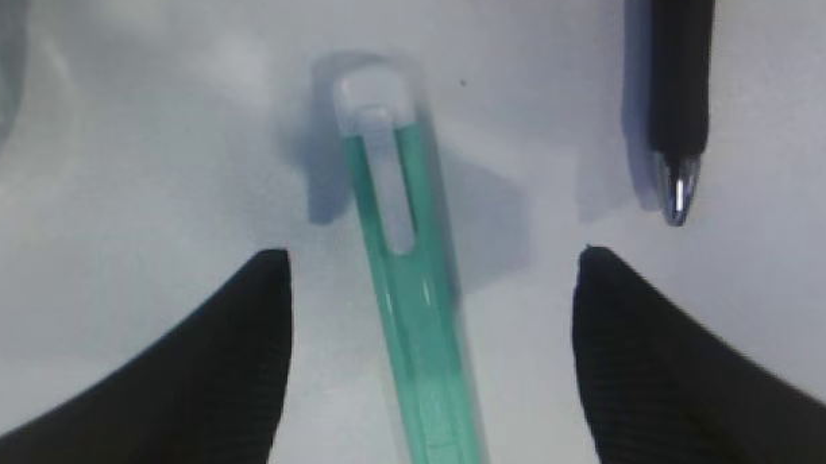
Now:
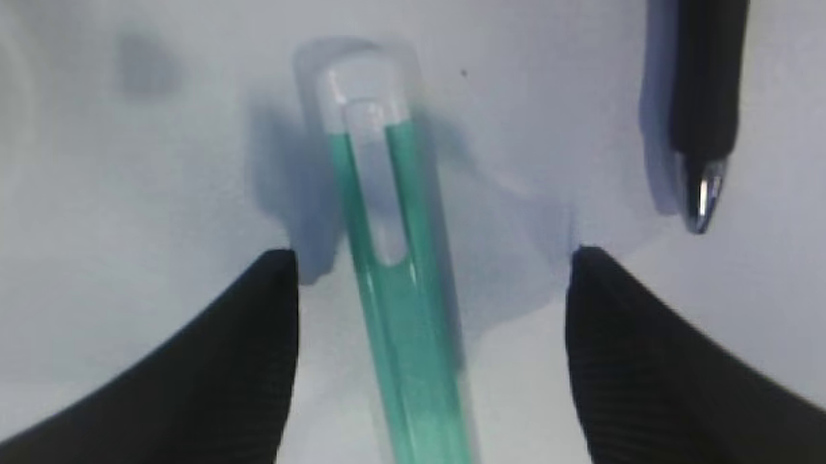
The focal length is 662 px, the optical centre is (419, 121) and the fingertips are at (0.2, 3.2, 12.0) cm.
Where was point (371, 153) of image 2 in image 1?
[382, 153]
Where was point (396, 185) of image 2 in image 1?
[404, 182]
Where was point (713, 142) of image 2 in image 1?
[687, 143]
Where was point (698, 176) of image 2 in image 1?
[675, 174]
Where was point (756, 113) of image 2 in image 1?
[725, 118]
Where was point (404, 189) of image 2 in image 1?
[411, 186]
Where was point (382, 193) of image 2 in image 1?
[392, 190]
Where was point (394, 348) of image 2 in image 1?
[405, 331]
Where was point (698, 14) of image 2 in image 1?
[668, 28]
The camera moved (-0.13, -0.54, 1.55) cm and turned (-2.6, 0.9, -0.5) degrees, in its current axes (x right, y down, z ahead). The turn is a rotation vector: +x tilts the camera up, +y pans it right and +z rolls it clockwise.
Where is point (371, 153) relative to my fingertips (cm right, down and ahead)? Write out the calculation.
In image 1: (382, 153)
Lens distortion: small
With the camera's turn undone = (382, 153) rotated by (2.6, -0.9, 0.5) degrees = (371, 123)
Parallax in y = 123 - 153 = -30 px
Pixels from centre = 123 - 121 = 2 px
Depth = (focal length * move down - pixels from centre * move ahead) / parallax = (662 * (-0.54) - 2 * 1.55) / (-30) = (-357.48 - 3.1) / (-30) = -360.58 / (-30) = 12.0 cm
Right of the camera = (x - centre x) * depth / focal length = (371 - 419) * 12.0 / 662 = -0.9 cm
Down from the camera = (y - centre y) * depth / focal length = (153 - 121) * 12.0 / 662 = 0.6 cm
From the fingertips = (right, down, depth) - fingertips = (-0.9, 0.6, 12.0) - (0.2, 3.2, 12.0) = (-1.1, -2.6, 0.0) cm
If I closed now, would that point be between the fingertips? no
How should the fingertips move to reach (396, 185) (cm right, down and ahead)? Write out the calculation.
In image 1: (404, 182)
Lens distortion: small
With the camera's turn undone = (404, 182) rotated by (2.6, -0.9, 0.5) degrees = (393, 152)
Parallax in y = 152 - 185 = -33 px
Pixels from centre = 152 - 121 = 31 px
Depth = (focal length * move down - pixels from centre * move ahead) / parallax = (662 * (-0.54) - 31 * 1.55) / (-33) = (-357.48 - 48.05) / (-33) = -405.53 / (-33) = 12.3 cm
Right of the camera = (x - centre x) * depth / focal length = (396 - 419) * 12.3 / 662 = -0.4 cm
Down from the camera = (y - centre y) * depth / focal length = (185 - 121) * 12.3 / 662 = 1.2 cm
From the fingertips = (right, down, depth) - fingertips = (-0.4, 1.2, 12.3) - (0.2, 3.2, 12.0) = (-0.6, -2.0, 0.3) cm
If I closed now, would that point be between the fingertips? maybe
